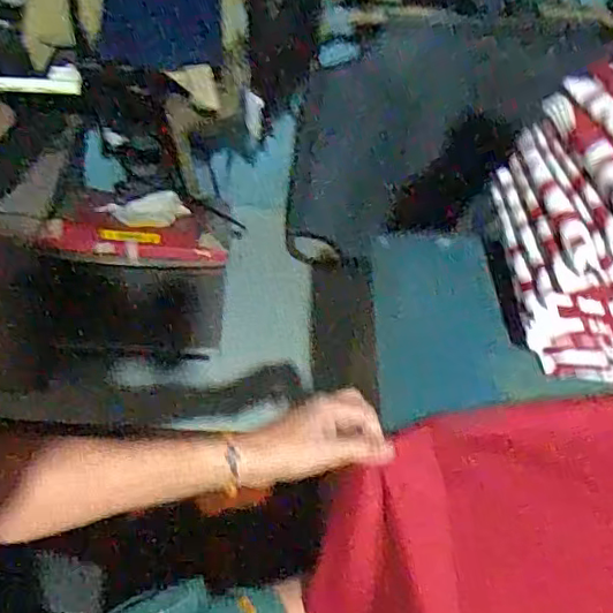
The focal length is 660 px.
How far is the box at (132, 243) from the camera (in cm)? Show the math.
Edge pixels: (37, 243), (227, 250)
True size ≈ 38.1 cm
Size in pixels = √((227 - 37)² + (250 - 243)²) = 190 px
Distance = focal length · true size / size in pixels = 660 · 38.1 / 190 = 132.3 cm
